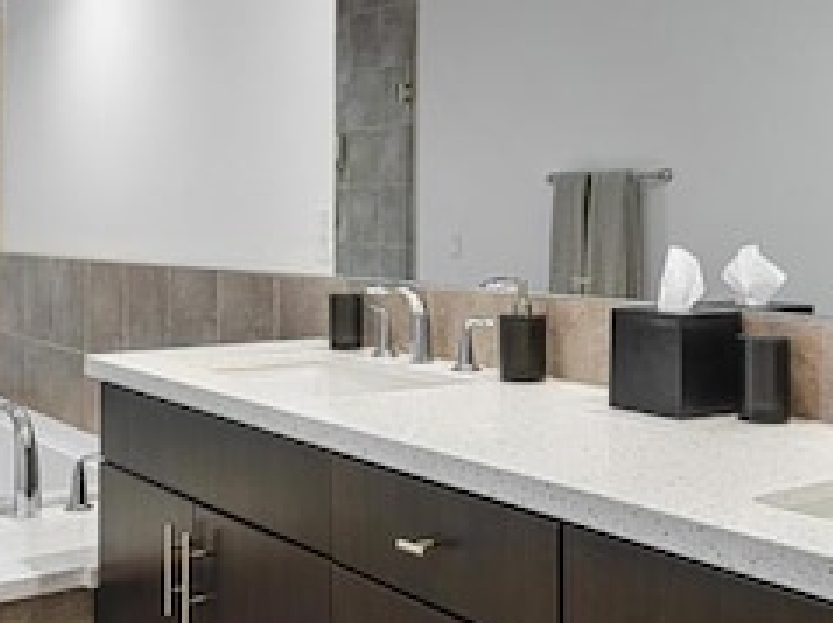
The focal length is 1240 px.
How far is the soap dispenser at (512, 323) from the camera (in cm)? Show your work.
Opposite edges: (511, 277), (529, 383)
Physical span ≈ 19.5 cm
Span in the image = √((529 - 511)² + (383 - 277)²) = 108 px
Depth = focal length · physical span / span in the image = 1240 · 19.5 / 108 = 223.9 cm
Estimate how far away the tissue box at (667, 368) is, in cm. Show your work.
Opposite edges: (607, 362), (742, 362)
Physical span ≈ 19.7 cm
Span in the image = 742 - 607 = 135 px
Depth = focal length · physical span / span in the image = 1240 · 19.7 / 135 = 180.9 cm
